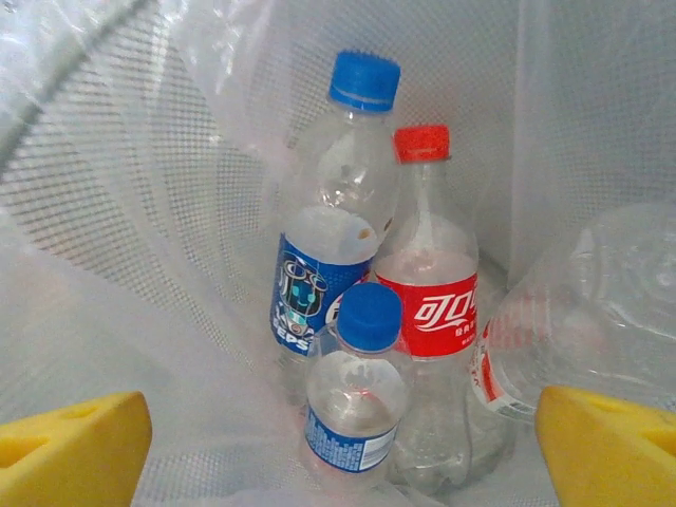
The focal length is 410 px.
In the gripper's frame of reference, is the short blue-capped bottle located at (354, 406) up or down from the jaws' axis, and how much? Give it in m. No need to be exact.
Down: 0.09 metres.
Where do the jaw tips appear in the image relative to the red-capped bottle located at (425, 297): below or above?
Below.
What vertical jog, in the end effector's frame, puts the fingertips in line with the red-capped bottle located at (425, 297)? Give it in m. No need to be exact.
Down: 0.05 metres.
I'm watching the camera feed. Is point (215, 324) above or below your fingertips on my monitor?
Above.
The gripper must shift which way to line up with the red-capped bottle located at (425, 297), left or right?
Right.
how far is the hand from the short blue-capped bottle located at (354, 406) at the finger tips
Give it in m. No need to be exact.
0.12 metres.
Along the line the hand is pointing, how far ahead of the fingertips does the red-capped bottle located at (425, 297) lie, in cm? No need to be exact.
13 centimetres.
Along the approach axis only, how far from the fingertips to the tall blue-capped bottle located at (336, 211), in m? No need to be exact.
0.13 metres.
